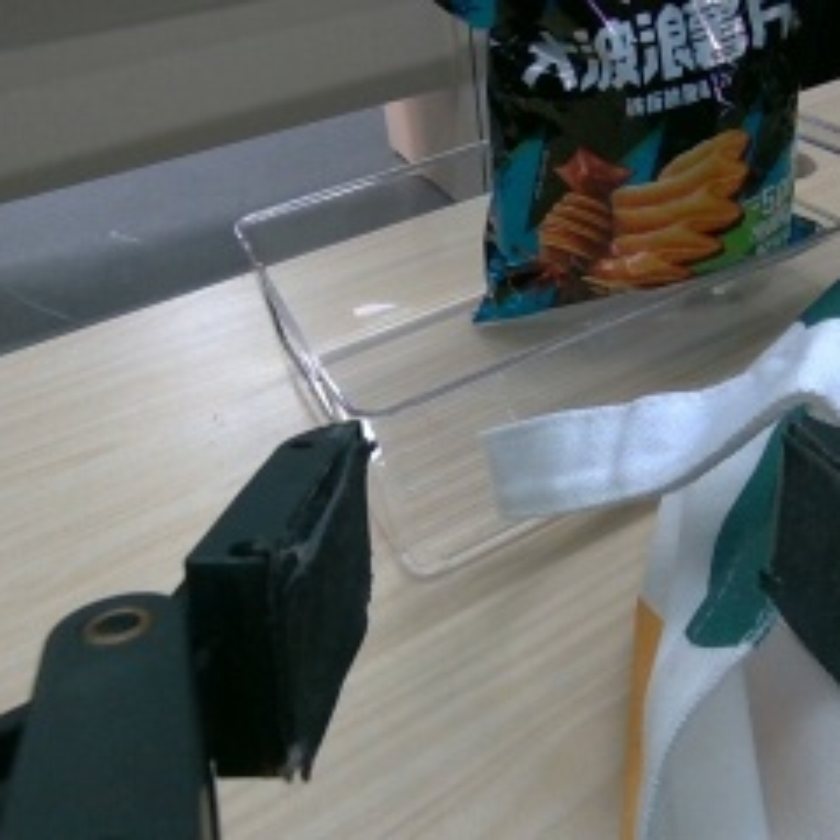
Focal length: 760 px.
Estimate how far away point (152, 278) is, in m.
1.711
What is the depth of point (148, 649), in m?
0.062
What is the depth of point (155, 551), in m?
0.289
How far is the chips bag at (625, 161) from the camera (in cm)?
31.8
